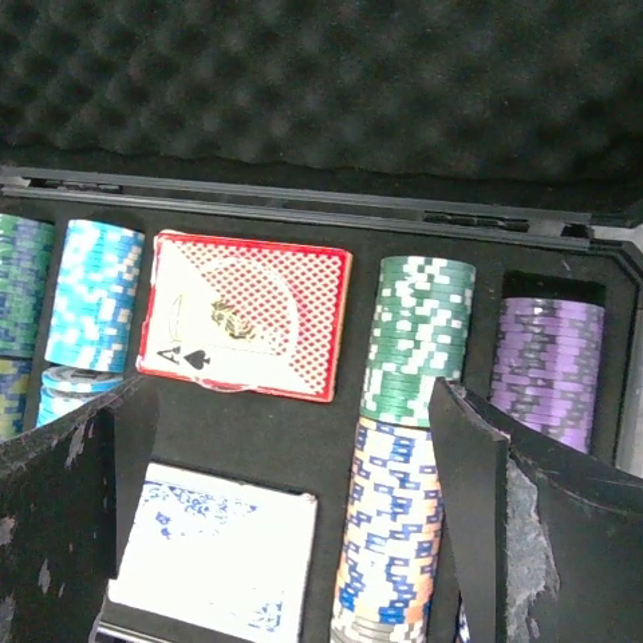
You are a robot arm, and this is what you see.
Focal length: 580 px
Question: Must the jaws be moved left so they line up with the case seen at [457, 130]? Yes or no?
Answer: no

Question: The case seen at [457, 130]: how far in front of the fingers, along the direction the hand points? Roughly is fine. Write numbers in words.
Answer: five inches

